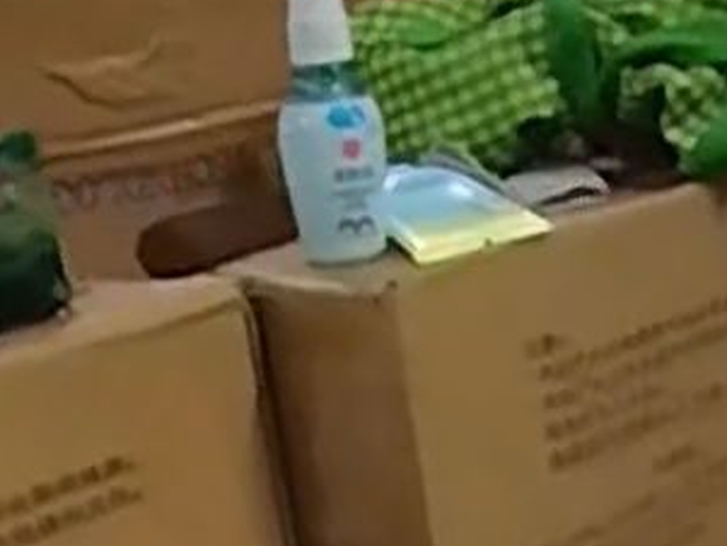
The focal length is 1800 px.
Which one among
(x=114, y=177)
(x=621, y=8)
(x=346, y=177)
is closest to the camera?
(x=346, y=177)

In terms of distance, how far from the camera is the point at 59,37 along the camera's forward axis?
89.9 centimetres

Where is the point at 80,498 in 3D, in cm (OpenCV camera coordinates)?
(-9.8, 7.9, 62.6)

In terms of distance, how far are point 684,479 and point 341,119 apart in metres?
0.217

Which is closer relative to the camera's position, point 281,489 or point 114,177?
point 281,489

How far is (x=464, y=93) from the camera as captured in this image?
79.0 cm

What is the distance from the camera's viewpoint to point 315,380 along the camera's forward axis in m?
0.663

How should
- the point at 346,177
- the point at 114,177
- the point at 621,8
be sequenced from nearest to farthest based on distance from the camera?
the point at 346,177, the point at 621,8, the point at 114,177

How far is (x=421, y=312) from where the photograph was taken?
0.638 meters

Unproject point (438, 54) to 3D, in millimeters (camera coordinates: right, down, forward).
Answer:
(33, -96, 796)

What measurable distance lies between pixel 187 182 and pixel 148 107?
0.158 ft

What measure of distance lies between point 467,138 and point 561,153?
5.5 centimetres

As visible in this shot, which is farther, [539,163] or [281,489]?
[539,163]

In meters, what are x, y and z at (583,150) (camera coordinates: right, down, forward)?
(0.105, -0.058, 0.859)

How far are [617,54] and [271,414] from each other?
0.217m

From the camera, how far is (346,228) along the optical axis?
0.692 m

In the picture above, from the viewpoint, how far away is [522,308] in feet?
2.226

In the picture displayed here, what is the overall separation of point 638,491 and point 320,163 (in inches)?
7.66

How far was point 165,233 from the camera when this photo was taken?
0.888 metres

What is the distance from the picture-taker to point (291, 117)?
2.263ft

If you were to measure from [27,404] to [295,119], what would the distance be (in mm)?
157

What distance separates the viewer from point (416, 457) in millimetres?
642

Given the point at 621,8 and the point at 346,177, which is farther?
the point at 621,8
